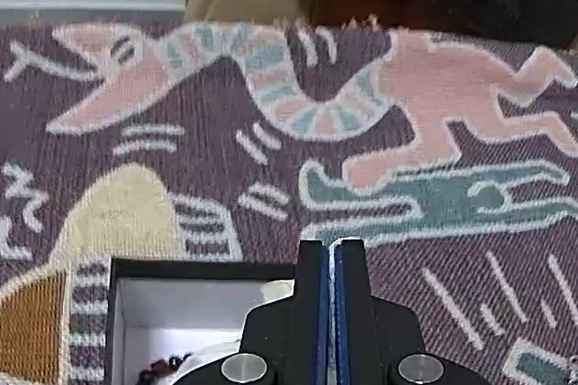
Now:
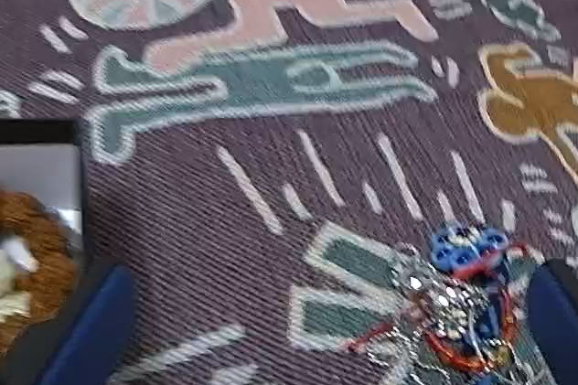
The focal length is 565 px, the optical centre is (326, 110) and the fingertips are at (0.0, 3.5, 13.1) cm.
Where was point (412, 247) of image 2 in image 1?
out of view
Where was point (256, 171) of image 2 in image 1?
[456, 291]
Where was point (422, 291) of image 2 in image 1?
out of view
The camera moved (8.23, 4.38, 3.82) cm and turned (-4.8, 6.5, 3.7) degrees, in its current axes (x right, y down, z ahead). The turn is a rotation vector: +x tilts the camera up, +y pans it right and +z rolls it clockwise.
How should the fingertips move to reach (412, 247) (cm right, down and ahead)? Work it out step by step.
Match in image 1: out of view, so can't triangulate
Depth by eye ≈ 27.5 cm
Right of the camera ≈ 4.3 cm
Down from the camera ≈ 6.9 cm
From the fingertips = (right, down, depth) - fingertips = (4.3, 6.9, 27.5) - (0.0, 3.5, 13.1) = (4.3, 3.4, 14.4) cm
Between the fingers? no
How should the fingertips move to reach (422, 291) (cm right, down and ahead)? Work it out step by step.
Match in image 1: out of view, so can't triangulate
Depth by eye ≈ 24.7 cm
Right of the camera ≈ 4.4 cm
Down from the camera ≈ 8.3 cm
From the fingertips = (right, down, depth) - fingertips = (4.4, 8.3, 24.7) - (0.0, 3.5, 13.1) = (4.4, 4.8, 11.6) cm
Between the fingers? no
